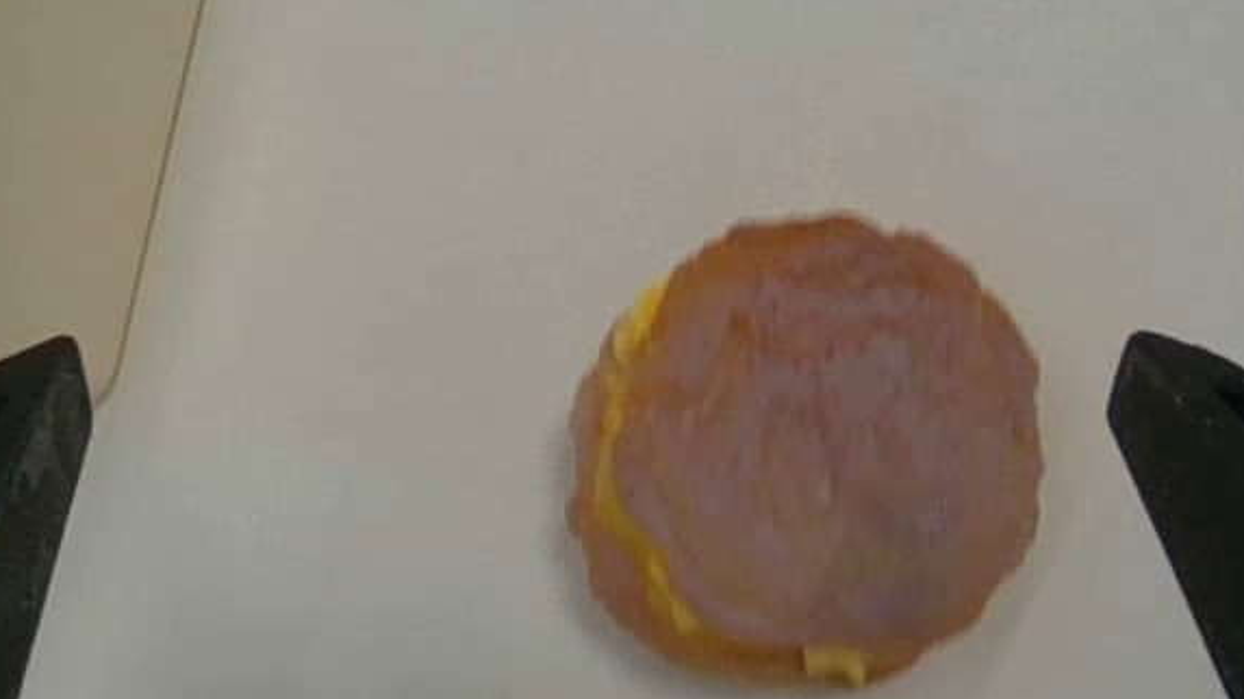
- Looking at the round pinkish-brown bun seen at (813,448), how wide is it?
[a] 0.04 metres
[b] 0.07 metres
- b
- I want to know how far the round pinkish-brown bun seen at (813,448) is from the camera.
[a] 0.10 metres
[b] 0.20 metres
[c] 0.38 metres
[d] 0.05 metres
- b
